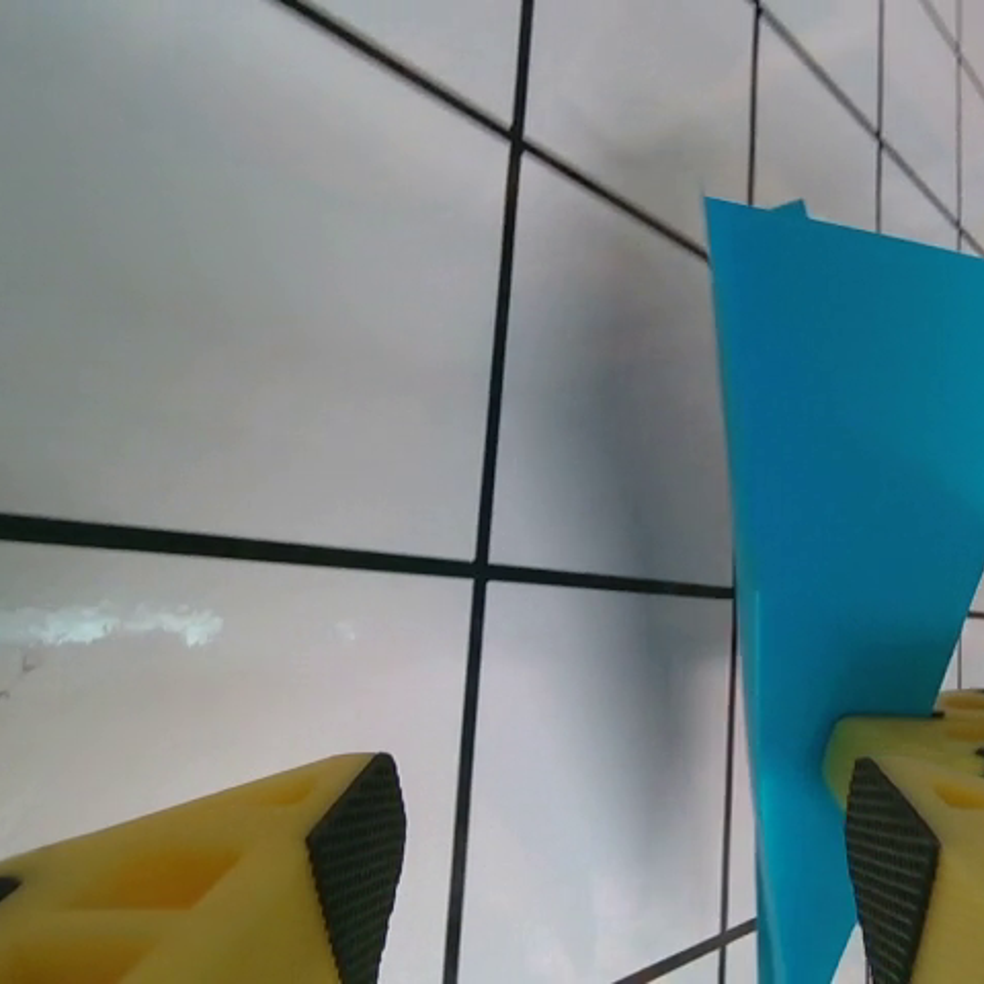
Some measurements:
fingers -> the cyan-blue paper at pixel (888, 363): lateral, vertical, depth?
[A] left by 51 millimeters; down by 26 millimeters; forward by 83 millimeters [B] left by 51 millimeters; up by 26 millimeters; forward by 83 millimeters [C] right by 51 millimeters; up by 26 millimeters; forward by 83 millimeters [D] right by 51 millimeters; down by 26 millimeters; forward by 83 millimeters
C
